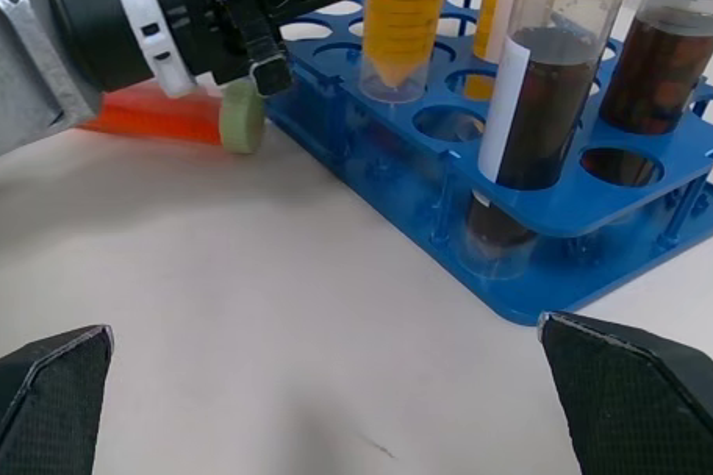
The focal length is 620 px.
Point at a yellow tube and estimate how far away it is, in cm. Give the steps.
Location: (401, 10)
Edge pixels: (365, 13), (435, 27)
Size in the image = sqrt((435 - 365)^2 + (27 - 13)^2) = 71 px
Actual size: about 2.9 cm
Depth = focal length * actual size / size in the image = 620 * 2.9 / 71 = 25.3 cm
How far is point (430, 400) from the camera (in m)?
0.194
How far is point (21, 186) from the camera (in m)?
0.285
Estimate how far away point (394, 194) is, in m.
0.269
